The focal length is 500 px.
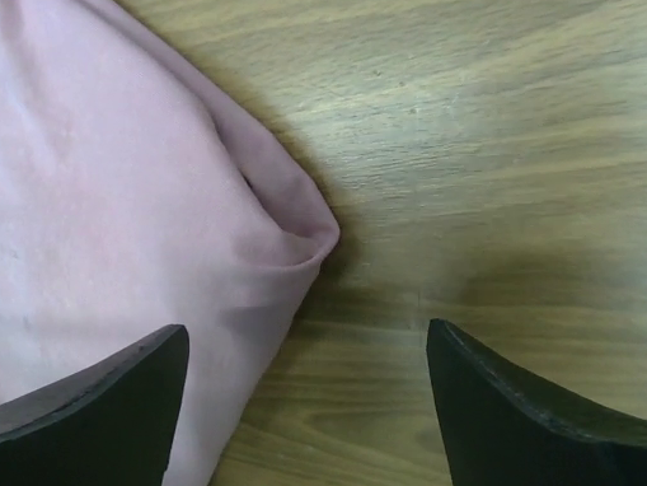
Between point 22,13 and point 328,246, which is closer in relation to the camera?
point 328,246

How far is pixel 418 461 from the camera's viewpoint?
0.590 feet

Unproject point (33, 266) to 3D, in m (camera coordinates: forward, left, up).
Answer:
(0.237, 0.138, -0.011)

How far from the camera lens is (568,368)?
0.497 feet

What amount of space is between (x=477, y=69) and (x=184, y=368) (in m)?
0.120

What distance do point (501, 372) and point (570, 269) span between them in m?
0.062

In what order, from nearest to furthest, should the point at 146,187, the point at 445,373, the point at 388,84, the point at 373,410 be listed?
the point at 445,373 → the point at 388,84 → the point at 373,410 → the point at 146,187

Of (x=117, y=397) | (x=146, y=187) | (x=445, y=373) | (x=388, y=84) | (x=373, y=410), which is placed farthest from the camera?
(x=146, y=187)

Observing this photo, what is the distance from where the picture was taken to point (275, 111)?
0.177 metres

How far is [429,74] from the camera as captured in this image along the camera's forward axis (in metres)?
0.153

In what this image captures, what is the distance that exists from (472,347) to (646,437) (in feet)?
0.172

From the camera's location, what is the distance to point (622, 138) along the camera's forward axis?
13.5 cm

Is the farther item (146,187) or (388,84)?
(146,187)

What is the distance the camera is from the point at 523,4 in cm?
13.9

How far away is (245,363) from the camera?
0.633 feet

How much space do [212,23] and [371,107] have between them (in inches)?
2.64

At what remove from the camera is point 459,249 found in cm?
15.9

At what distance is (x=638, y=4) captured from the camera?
0.420 ft

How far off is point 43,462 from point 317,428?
5.38 inches

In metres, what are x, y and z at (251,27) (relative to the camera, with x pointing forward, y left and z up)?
(0.175, 0.025, 0.073)

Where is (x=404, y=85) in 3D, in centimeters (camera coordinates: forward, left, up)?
(15.7, -2.5, 4.8)

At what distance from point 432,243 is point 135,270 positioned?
12.4 centimetres

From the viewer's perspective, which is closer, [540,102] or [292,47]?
[540,102]
